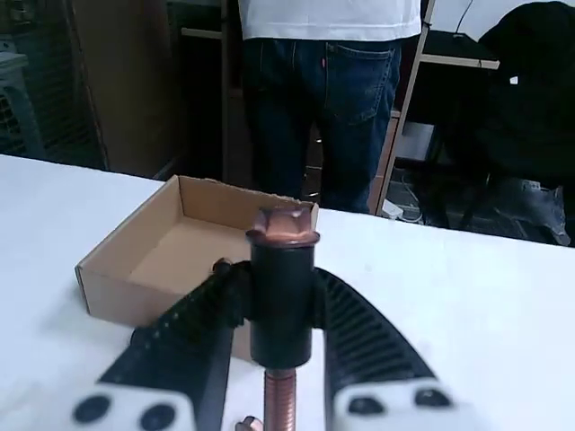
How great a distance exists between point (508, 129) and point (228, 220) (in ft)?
4.748

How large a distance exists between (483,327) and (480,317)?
0.42 inches

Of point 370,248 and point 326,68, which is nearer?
point 370,248

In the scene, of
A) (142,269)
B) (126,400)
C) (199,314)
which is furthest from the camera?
(142,269)

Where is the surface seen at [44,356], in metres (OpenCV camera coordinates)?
(-0.177, 0.100, 0.287)

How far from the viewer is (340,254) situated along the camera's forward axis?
1.348 feet

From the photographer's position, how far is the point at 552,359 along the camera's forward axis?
1.045ft

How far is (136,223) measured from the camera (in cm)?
36.2

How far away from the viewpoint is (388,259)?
16.16 inches

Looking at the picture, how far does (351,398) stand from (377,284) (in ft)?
1.014

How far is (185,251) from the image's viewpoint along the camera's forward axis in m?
0.395

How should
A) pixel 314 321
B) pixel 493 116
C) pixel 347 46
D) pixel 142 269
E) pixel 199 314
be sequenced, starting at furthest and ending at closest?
pixel 493 116
pixel 347 46
pixel 142 269
pixel 314 321
pixel 199 314

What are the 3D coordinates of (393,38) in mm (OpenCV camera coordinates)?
(175, -313, 715)

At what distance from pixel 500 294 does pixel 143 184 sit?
1.346 ft

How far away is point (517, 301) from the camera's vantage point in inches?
14.57

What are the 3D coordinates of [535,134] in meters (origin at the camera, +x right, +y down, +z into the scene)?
(0.895, -0.304, 1.513)

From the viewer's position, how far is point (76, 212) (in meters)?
0.439

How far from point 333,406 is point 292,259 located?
1.92 inches

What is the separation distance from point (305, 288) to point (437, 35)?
1.853m

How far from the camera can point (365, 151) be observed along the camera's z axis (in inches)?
34.58

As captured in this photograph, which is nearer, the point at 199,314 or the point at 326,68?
the point at 199,314

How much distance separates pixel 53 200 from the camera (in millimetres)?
454

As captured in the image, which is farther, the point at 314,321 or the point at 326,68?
the point at 326,68
